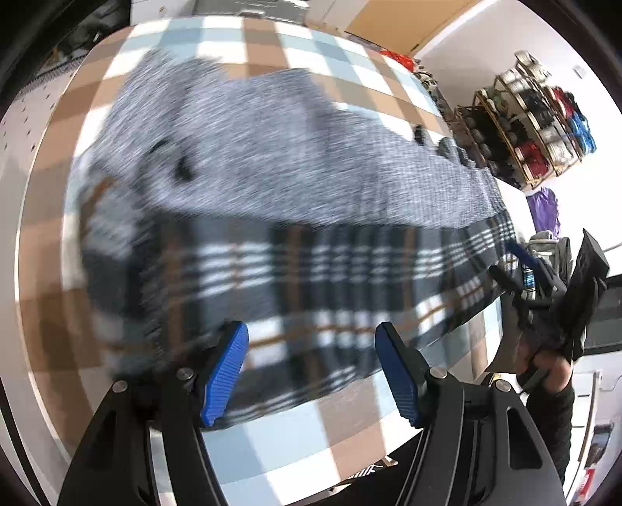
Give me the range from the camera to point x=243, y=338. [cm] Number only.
10.2

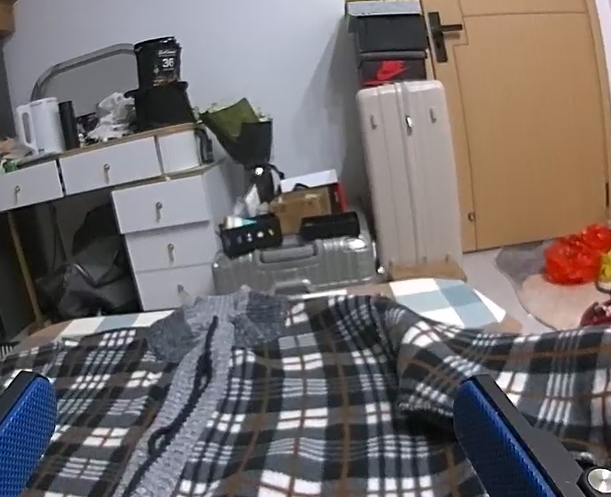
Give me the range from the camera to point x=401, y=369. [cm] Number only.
37.3

